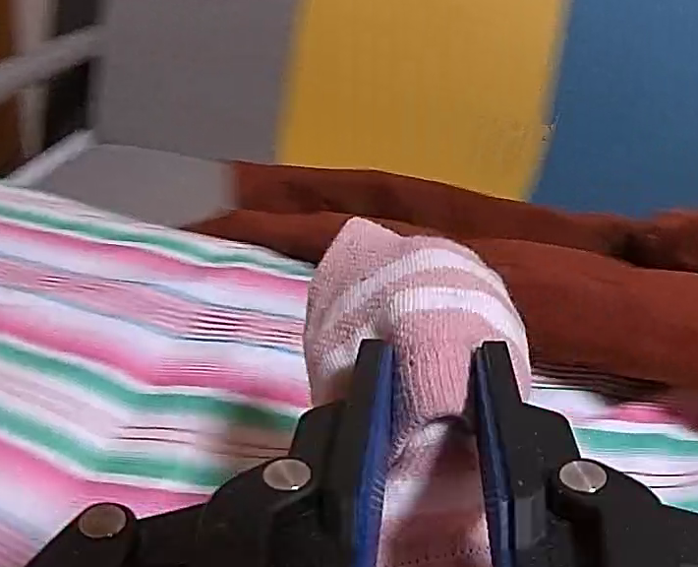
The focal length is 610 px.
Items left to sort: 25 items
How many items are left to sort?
There are 25 items left to sort.

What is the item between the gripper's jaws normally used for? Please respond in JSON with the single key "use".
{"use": "covering and warming the foot"}

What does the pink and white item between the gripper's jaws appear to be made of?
It appears to be made of soft knitted fabric.

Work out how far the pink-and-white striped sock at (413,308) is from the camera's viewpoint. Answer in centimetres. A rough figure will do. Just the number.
13

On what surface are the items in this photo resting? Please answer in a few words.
A striped cloth, apparently a bedsheet

